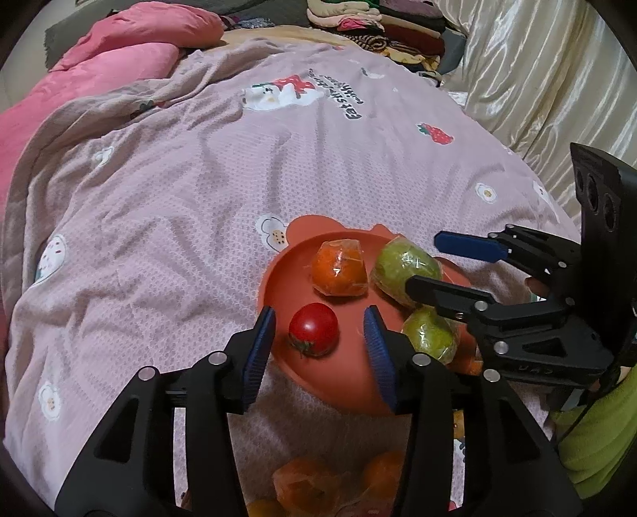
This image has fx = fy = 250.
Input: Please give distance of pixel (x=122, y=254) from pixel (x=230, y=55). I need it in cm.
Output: 43.7
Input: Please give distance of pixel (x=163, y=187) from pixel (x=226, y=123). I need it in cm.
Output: 13.1
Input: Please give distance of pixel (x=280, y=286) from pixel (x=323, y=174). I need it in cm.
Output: 12.2
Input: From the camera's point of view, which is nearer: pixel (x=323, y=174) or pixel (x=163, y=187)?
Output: pixel (x=163, y=187)
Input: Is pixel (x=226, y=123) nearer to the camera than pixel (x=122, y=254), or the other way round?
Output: pixel (x=122, y=254)
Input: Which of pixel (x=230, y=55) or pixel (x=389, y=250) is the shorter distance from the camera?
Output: pixel (x=389, y=250)
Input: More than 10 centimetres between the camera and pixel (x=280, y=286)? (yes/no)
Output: yes
